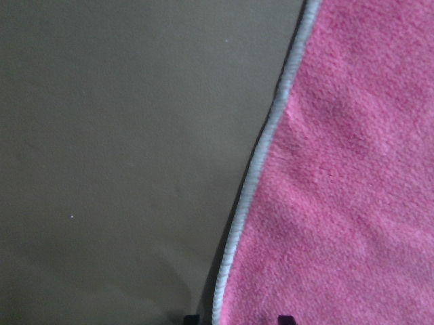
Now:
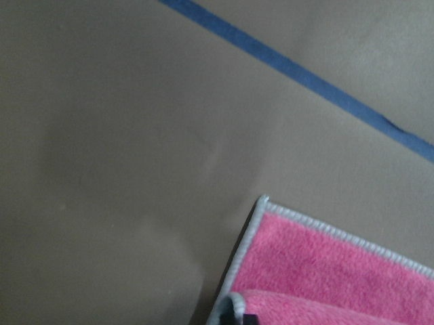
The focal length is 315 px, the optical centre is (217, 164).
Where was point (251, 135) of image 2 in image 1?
out of view
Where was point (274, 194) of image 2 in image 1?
out of view
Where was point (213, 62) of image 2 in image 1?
out of view
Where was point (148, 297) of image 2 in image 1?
[201, 51]
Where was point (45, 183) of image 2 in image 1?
out of view
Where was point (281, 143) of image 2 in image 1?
out of view
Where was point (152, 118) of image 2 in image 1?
out of view
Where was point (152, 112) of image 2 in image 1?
out of view
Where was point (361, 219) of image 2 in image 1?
out of view
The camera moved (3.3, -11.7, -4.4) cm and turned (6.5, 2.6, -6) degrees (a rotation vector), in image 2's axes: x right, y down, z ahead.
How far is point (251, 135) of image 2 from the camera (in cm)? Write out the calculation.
Match in image 1: out of view, so can't triangulate
Depth by eye ~ 19.6 cm
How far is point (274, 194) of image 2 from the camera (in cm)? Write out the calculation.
Match in image 1: out of view, so can't triangulate
Depth by eye ~ 19.9 cm
